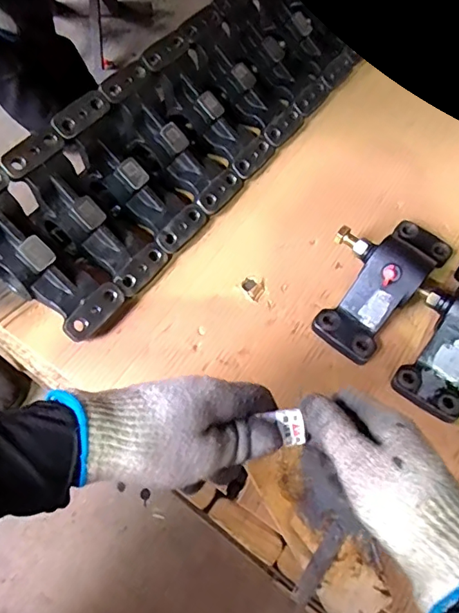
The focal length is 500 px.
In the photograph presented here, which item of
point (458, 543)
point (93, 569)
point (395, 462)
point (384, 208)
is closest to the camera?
point (458, 543)

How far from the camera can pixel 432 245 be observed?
0.674 meters

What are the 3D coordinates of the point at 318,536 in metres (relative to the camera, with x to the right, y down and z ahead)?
(0.089, 0.231, 0.512)

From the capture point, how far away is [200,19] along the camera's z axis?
28.27 inches

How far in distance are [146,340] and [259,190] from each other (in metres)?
0.280

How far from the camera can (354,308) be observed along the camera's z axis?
0.619m

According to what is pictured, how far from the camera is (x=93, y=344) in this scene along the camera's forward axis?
2.005ft

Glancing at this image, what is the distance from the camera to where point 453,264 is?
0.685 metres

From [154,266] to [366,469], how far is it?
0.415m

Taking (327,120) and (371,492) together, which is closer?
(371,492)

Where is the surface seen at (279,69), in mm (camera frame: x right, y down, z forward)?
(79, -379, 787)

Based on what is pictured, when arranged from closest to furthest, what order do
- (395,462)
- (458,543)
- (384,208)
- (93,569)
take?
1. (458,543)
2. (395,462)
3. (93,569)
4. (384,208)

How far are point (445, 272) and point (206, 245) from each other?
325 millimetres

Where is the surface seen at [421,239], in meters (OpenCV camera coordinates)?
(0.261, -0.091, 0.680)

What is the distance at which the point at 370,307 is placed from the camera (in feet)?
1.990

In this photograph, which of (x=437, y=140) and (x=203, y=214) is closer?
(x=203, y=214)

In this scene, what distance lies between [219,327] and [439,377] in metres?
0.266

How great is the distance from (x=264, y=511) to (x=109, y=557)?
21.9 cm

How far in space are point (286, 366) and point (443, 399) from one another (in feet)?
0.593

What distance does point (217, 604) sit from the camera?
0.601 meters

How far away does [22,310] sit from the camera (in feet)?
2.092

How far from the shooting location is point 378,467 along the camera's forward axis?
30.8cm

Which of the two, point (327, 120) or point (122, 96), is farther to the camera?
point (327, 120)
